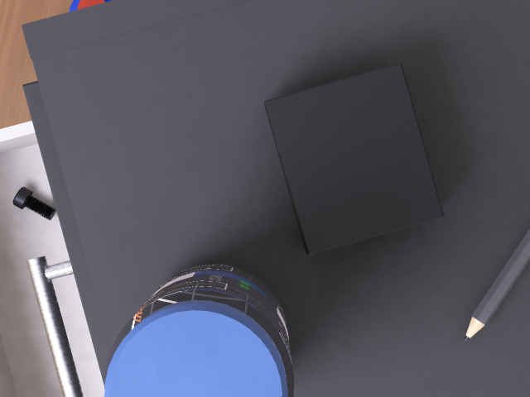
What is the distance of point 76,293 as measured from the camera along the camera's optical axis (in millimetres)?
751

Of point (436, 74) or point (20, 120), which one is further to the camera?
point (20, 120)

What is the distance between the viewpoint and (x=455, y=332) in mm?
487

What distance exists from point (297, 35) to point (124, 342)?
0.635 ft

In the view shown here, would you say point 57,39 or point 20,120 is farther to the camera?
point 20,120

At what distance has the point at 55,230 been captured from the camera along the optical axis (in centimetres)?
74.9

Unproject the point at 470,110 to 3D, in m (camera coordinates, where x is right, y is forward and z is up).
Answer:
(0.099, 0.484, 0.043)

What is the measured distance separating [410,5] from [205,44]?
0.329 feet

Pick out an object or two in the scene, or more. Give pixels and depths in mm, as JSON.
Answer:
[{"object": "bolt", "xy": [32, 203], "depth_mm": 736}]

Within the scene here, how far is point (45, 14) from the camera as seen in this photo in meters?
1.162

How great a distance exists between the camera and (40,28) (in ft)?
1.583

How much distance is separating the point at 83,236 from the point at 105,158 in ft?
0.130

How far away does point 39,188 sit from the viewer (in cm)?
74.9

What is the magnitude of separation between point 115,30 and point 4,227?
311mm

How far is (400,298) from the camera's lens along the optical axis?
0.486 meters

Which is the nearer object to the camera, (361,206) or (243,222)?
(361,206)

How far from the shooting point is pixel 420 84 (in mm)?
484

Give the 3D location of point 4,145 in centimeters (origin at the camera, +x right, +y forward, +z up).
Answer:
(-18.1, 69.5, 3.6)
